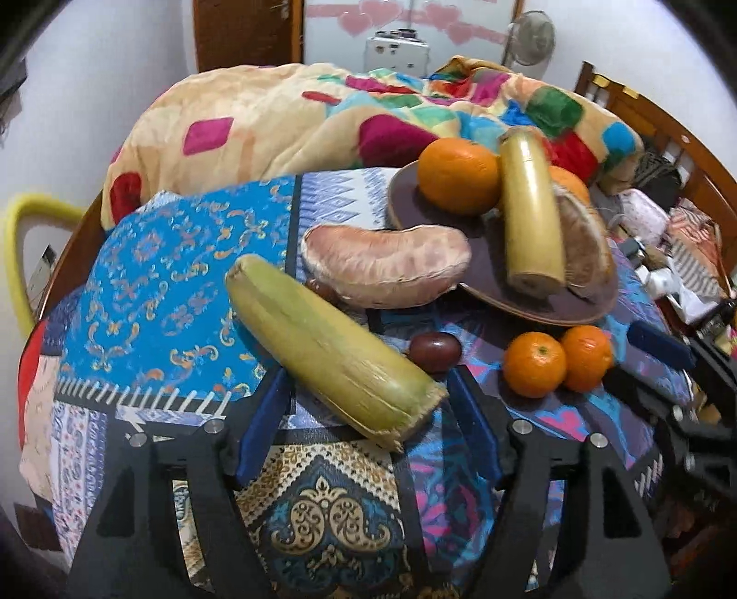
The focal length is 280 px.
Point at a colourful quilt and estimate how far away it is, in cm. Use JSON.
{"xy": [234, 126], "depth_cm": 37.2}
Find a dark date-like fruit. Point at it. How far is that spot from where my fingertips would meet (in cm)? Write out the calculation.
Where the fingertips would meet: at (368, 370), depth ≈ 13.1 cm
Dark date-like fruit: at (436, 352), depth ≈ 12.6 cm
Ahead = object depth − fingertip depth = 12.6 − 13.1 = -0.5 cm
Right of the fingertips ≈ 3.1 cm
Down from the fingertips ≈ -0.9 cm
Distance = √(ahead² + right² + down²) = √((-0.5)² + 3.1² + (-0.9)²) = 3.3 cm
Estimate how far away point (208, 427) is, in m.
0.070
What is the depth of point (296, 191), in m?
0.222
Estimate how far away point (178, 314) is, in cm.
14.4
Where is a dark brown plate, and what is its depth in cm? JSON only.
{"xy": [484, 279], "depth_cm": 16.0}
